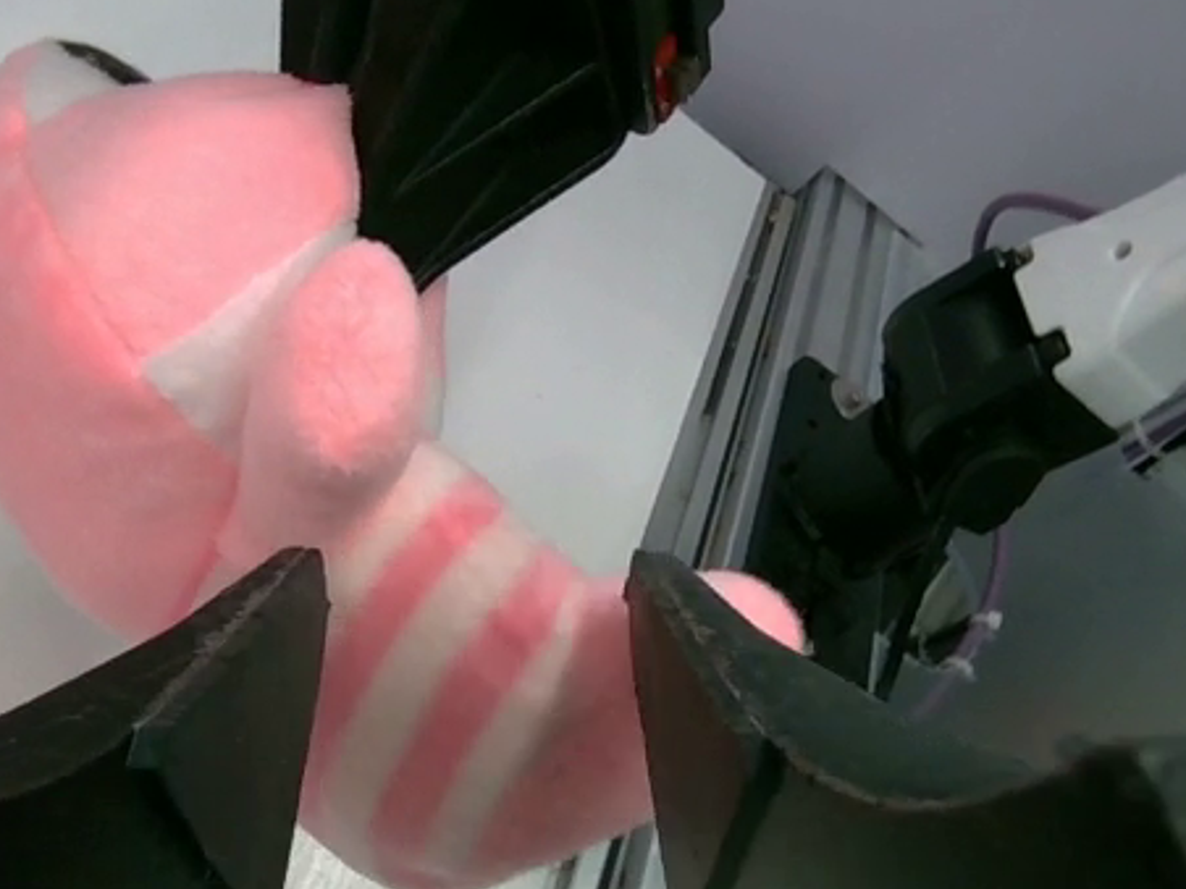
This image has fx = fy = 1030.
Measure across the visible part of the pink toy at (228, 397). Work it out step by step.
Actual span ~ 16.0 cm
Endpoints: (31, 48), (500, 879)
Span in the image = sqrt((500 - 31)**2 + (879 - 48)**2) = 954 px
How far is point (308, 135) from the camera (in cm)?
17.2
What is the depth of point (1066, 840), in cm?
3.8
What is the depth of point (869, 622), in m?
0.470
